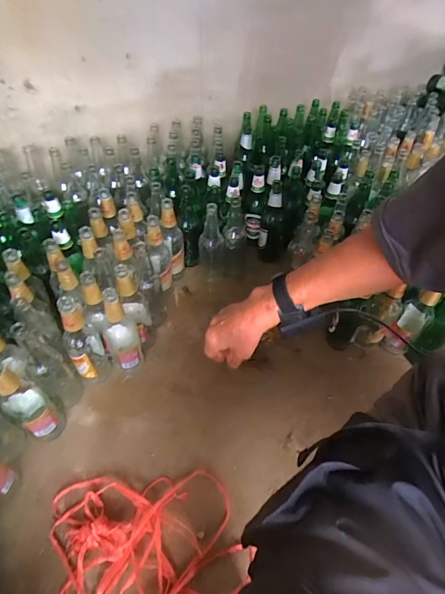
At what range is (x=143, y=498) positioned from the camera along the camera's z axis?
2.154 ft

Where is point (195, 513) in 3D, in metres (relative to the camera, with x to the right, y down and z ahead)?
(-0.049, 0.401, 0.658)

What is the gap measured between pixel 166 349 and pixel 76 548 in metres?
0.428

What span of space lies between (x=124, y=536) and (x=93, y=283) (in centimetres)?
45.7

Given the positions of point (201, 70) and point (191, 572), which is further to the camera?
point (201, 70)

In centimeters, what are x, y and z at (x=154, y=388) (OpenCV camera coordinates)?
(-15.9, 21.4, 83.4)

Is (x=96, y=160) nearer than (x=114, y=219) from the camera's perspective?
No

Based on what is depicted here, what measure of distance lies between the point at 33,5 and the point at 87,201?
446 mm

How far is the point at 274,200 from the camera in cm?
96.2

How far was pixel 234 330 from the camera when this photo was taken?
1.719 feet

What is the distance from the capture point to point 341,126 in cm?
131.3

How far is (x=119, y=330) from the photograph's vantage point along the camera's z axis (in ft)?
2.498

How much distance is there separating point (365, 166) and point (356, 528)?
107.3 centimetres

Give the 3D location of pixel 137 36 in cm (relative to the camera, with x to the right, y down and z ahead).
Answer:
(-22.9, -70.5, 96.0)

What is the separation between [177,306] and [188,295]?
1.82 inches

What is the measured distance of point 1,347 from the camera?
0.648 meters

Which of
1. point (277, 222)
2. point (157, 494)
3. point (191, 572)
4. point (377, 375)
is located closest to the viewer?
point (191, 572)

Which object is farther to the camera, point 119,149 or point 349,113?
point 349,113

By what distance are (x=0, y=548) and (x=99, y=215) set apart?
0.682 meters

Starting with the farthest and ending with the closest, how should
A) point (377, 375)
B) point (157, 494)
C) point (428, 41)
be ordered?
point (428, 41) > point (377, 375) > point (157, 494)

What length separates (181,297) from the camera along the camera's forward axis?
103.9 cm

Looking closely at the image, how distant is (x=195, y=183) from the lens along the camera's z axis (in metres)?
1.037

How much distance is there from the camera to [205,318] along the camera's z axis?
41.47 inches
